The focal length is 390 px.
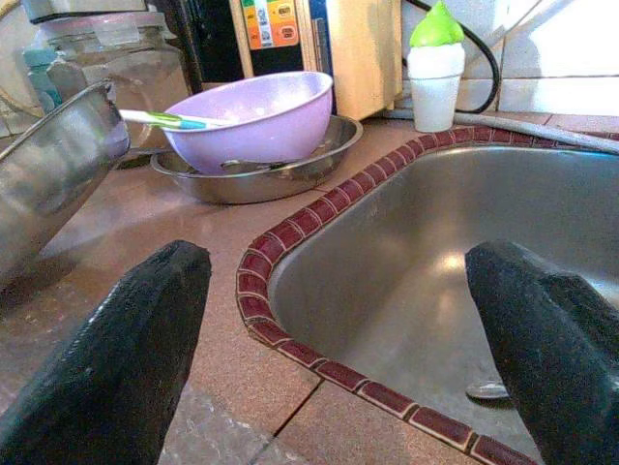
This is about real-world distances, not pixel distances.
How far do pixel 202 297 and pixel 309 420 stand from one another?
0.066 metres

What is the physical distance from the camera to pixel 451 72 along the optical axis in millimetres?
366

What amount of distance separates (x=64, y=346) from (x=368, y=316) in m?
0.301

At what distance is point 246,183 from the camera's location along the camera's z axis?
27.7 centimetres

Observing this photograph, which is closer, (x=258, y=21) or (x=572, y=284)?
(x=572, y=284)

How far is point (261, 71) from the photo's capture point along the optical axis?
1.368 feet

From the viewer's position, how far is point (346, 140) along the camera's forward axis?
1.110 feet

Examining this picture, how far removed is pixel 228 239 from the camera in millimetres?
250

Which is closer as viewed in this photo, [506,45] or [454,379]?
[454,379]

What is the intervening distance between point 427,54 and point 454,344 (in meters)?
0.268

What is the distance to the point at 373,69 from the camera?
0.399 metres

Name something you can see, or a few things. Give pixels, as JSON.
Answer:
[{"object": "purple bowl", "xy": [255, 115]}]

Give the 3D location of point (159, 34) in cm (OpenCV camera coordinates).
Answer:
(-15.8, -20.3, 40.5)

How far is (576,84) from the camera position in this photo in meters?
0.390

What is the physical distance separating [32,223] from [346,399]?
0.187m

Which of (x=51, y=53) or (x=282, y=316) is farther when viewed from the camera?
(x=51, y=53)

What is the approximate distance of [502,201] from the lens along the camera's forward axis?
389mm

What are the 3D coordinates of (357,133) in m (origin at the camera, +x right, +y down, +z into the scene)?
(0.039, -0.077, 0.314)
